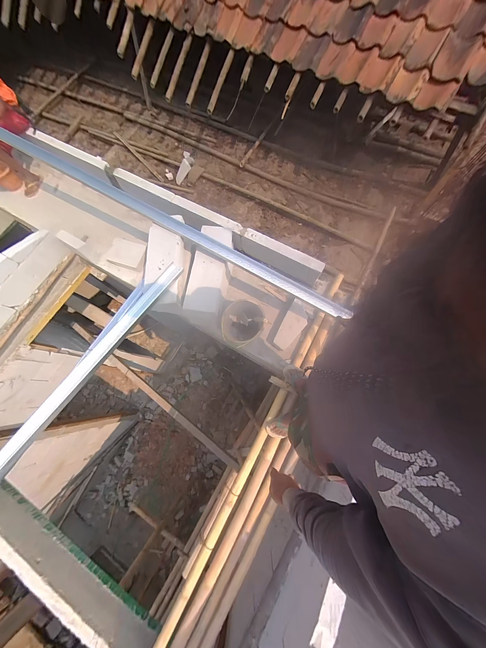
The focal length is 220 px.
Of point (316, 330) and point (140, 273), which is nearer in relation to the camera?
point (316, 330)

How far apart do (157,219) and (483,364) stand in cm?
154.6

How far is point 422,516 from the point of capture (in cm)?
16.1

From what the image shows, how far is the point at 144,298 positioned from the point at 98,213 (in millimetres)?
1429

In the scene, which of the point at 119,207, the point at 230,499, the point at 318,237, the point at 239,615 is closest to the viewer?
the point at 230,499

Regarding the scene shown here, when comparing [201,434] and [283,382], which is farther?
[201,434]

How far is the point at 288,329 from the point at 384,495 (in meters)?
1.321

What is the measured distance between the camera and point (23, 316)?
5.906 ft

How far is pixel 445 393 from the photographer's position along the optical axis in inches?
6.66

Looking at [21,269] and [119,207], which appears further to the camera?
[119,207]

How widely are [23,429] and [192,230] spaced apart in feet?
4.199

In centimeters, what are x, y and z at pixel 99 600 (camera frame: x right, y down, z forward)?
(-84.2, 162.4, 130.7)

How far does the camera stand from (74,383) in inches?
40.82

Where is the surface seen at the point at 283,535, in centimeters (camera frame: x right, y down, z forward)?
(27.2, 143.3, 151.1)

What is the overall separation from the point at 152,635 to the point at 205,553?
0.657 metres

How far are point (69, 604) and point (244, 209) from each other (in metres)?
3.387

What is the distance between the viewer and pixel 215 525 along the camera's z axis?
4.079 ft

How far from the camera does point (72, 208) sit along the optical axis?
2077mm

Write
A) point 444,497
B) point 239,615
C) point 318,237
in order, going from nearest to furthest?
1. point 444,497
2. point 239,615
3. point 318,237

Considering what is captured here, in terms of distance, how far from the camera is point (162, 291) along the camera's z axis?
4.131 ft

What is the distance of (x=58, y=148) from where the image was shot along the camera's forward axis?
1831 millimetres

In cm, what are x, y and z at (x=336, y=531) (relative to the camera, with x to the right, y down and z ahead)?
(16.8, 37.3, 40.1)

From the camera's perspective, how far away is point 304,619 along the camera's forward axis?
84.4 cm
